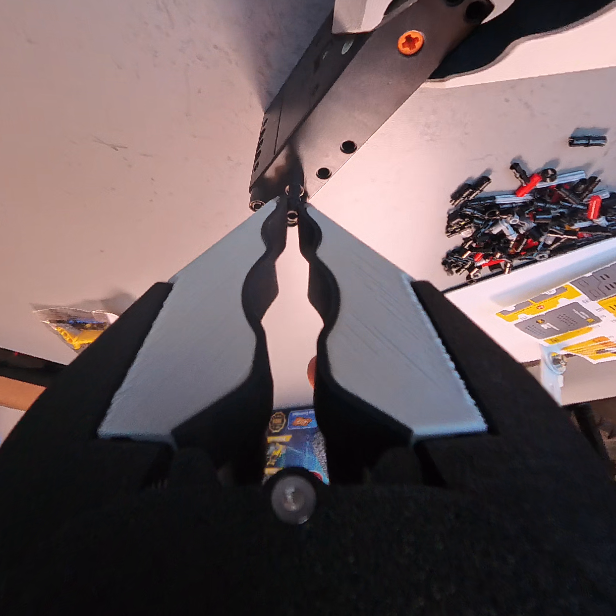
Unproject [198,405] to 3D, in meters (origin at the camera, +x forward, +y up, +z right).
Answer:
(0.071, -0.015, -0.019)

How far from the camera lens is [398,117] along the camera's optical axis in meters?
0.19

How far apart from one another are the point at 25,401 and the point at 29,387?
0.02 m

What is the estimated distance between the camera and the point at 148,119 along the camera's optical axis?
0.641 feet

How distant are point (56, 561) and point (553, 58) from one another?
136mm

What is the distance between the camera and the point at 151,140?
0.682 ft

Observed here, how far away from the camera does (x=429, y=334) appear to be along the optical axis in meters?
0.08

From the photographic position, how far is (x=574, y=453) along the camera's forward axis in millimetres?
67

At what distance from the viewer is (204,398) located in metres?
0.07

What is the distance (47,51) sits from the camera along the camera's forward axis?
0.539ft

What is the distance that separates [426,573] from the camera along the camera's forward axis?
0.169 ft

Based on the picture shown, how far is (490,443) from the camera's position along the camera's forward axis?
0.07m

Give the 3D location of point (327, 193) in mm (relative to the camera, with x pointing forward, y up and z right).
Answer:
(238, 74, 12)

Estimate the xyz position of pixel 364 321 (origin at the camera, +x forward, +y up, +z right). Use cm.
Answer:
(8.6, -0.2, 1.2)

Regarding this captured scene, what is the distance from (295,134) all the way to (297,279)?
19.5 cm
